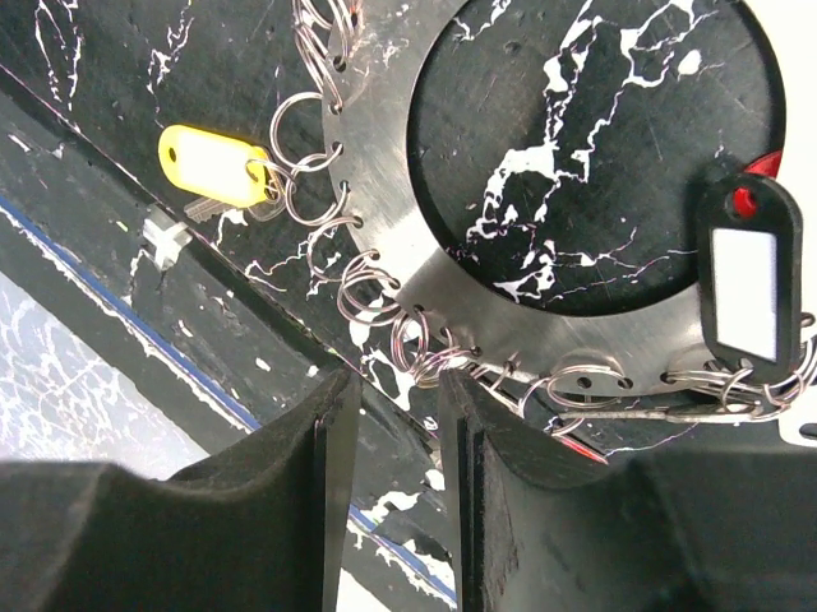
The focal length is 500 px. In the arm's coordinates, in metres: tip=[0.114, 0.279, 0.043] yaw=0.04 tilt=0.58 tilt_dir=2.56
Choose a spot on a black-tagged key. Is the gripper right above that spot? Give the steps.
Black-tagged key: pixel (749, 230)
Spot straight below the gripper: (420, 324)
Gap right in the picture ≈ 0.079 m
Gap up in the picture ≈ 0.054 m
Picture right, in the arm's axes = (cos(yaw), sin(yaw)) = (cos(0.04), sin(0.04)) = (0.999, 0.040)
Picture up, in the arm's axes = (-sin(yaw), cos(yaw)) = (-0.040, 0.999)
Move = gap right × picture right + gap up × picture up = 0.079 × (0.999, 0.040) + 0.054 × (-0.040, 0.999) = (0.077, 0.057) m
New position = tip + move = (0.114, 0.279) + (0.077, 0.057) = (0.191, 0.336) m
Distance to move = √(0.077² + 0.057²) = 0.096 m
Lined up (within 0.02 m)? 0.096 ≥ 0.02, so no
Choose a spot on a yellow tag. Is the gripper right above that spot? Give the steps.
Yellow tag: pixel (208, 165)
Spot straight below the gripper: (420, 324)
Gap right in the picture ≈ -0.081 m
Gap up in the picture ≈ 0.043 m
Picture right, in the arm's axes = (cos(yaw), sin(yaw)) = (cos(0.04), sin(0.04)) = (0.999, 0.040)
Picture up, in the arm's axes = (-sin(yaw), cos(yaw)) = (-0.040, 0.999)
Move = gap right × picture right + gap up × picture up = -0.081 × (0.999, 0.040) + 0.043 × (-0.040, 0.999) = (-0.083, 0.040) m
New position = tip + move = (0.114, 0.279) + (-0.083, 0.040) = (0.031, 0.319) m
Distance to move = √((-0.083)² + 0.040²) = 0.092 m
Lined up (within 0.02 m)? 0.092 ≥ 0.02, so no
